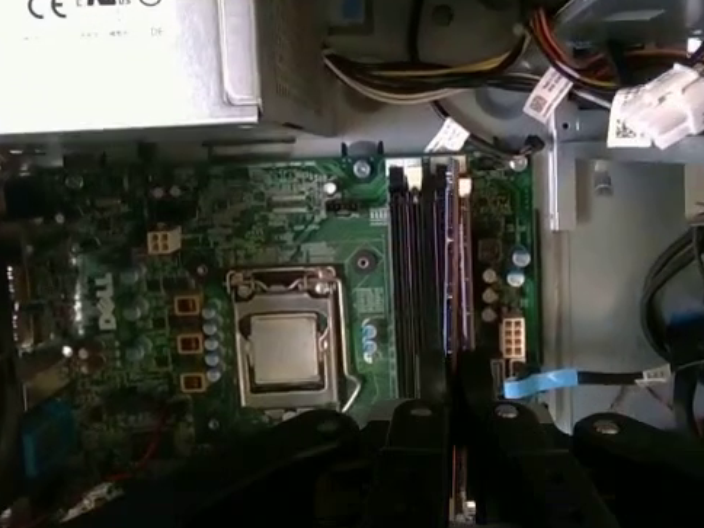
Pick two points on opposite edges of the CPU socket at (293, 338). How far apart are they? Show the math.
Actual span ~ 5.1 cm
Opposite edges: (235, 345), (345, 333)
Span in the image = sqrt((345 - 235)**2 + (345 - 333)**2) = 111 px
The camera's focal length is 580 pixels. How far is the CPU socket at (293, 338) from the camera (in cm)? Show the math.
Depth = focal length * actual span / span in the image = 580 * 5.1 / 111 = 26.6 cm
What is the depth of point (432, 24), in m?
0.271
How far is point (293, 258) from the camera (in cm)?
26.8
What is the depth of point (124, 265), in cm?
26.6
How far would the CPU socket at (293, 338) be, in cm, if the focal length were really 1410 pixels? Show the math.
Depth = focal length * actual span / span in the image = 1410 * 5.1 / 111 = 64.8 cm
